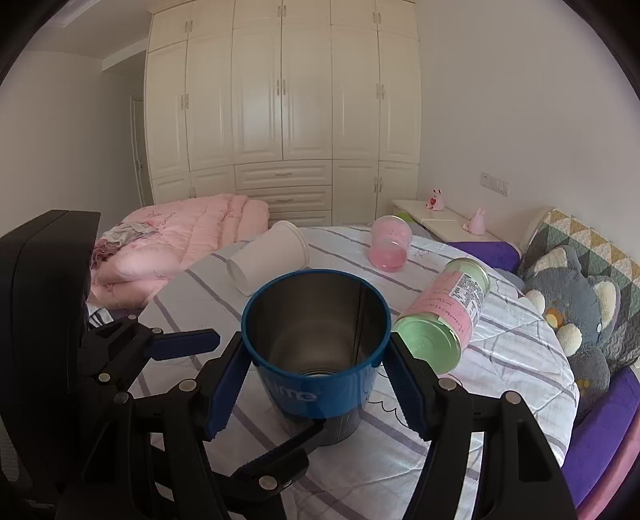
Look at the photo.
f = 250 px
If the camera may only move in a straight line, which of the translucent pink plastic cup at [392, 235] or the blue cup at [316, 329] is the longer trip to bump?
The translucent pink plastic cup.
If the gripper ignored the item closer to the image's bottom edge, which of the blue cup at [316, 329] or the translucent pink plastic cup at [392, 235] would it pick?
The translucent pink plastic cup.
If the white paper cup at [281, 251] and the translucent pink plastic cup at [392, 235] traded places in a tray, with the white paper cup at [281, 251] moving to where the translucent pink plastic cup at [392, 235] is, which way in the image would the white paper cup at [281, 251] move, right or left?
Right.
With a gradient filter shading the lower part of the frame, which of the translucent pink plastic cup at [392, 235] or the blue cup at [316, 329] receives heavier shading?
The blue cup.
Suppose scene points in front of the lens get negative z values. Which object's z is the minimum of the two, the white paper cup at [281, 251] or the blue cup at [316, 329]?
The white paper cup.
